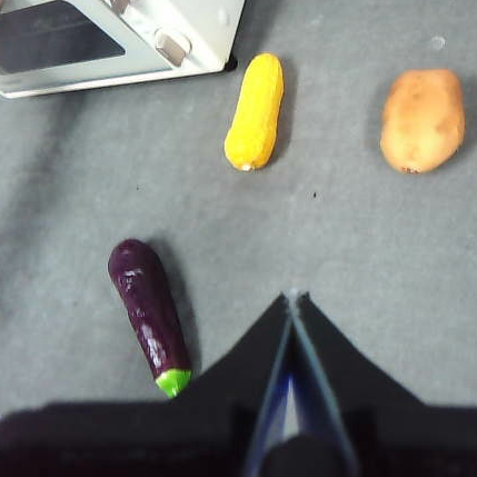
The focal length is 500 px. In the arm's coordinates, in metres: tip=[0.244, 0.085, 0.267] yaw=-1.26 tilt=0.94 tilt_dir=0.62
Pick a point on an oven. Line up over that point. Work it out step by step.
Oven: at (89, 10)
Going straight down, the gripper lands at: (438, 419)
Error right in the picture ~ -0.260 m
Error up in the picture ~ 0.350 m
Picture right, in the arm's axes = (cos(yaw), sin(yaw)) = (cos(-1.26), sin(-1.26)) = (0.306, -0.952)
Picture up, in the arm's axes = (-sin(yaw), cos(yaw)) = (0.952, 0.306)
Move = error right * picture right + error up * picture up = -0.260 * (0.306, -0.952) + 0.350 * (0.952, 0.306) = (0.254, 0.355) m
Target = tip + move = (0.244, 0.085) + (0.254, 0.355) = (0.498, 0.440) m
Length of the move = sqrt(0.254**2 + 0.355**2) = 0.437 m
Lined up before the move (within 0.02 m)? 0.437 >= 0.02, so no
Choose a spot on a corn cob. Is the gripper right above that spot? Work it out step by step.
Corn cob: at (256, 110)
Going straight down, the gripper lands at: (438, 419)
Error right in the picture ~ -0.129 m
Error up in the picture ~ 0.269 m
Picture right, in the arm's axes = (cos(yaw), sin(yaw)) = (cos(-1.26), sin(-1.26)) = (0.306, -0.952)
Picture up, in the arm's axes = (-sin(yaw), cos(yaw)) = (0.952, 0.306)
Move = error right * picture right + error up * picture up = -0.129 * (0.306, -0.952) + 0.269 * (0.952, 0.306) = (0.217, 0.205) m
Target = tip + move = (0.244, 0.085) + (0.217, 0.205) = (0.461, 0.290) m
Length of the move = sqrt(0.217**2 + 0.205**2) = 0.299 m
Lined up (within 0.02 m)? 0.299 >= 0.02, so no
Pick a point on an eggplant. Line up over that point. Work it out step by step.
Eggplant: at (149, 316)
Going straight down, the gripper lands at: (438, 419)
Error right in the picture ~ -0.231 m
Error up in the picture ~ 0.086 m
Picture right, in the arm's axes = (cos(yaw), sin(yaw)) = (cos(-1.26), sin(-1.26)) = (0.306, -0.952)
Picture up, in the arm's axes = (-sin(yaw), cos(yaw)) = (0.952, 0.306)
Move = error right * picture right + error up * picture up = -0.231 * (0.306, -0.952) + 0.086 * (0.952, 0.306) = (0.011, 0.246) m
Target = tip + move = (0.244, 0.085) + (0.011, 0.246) = (0.255, 0.331) m
Length of the move = sqrt(0.011**2 + 0.246**2) = 0.246 m
Lined up before the move (within 0.02 m)? 0.246 >= 0.02, so no
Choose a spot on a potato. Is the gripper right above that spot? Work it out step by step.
Potato: at (421, 120)
Going straight down, the gripper lands at: (438, 419)
Error right in the picture ~ 0.022 m, ignoring height (the point only appears left of the landing spot because of the viewpoint)
Error up in the picture ~ 0.200 m
Picture right, in the arm's axes = (cos(yaw), sin(yaw)) = (cos(-1.26), sin(-1.26)) = (0.306, -0.952)
Picture up, in the arm's axes = (-sin(yaw), cos(yaw)) = (0.952, 0.306)
Move = error right * picture right + error up * picture up = 0.022 * (0.306, -0.952) + 0.200 * (0.952, 0.306) = (0.197, 0.040) m
Target = tip + move = (0.244, 0.085) + (0.197, 0.040) = (0.441, 0.125) m
Length of the move = sqrt(0.197**2 + 0.040**2) = 0.201 m
Lined up (within 0.02 m)? 0.201 >= 0.02, so no
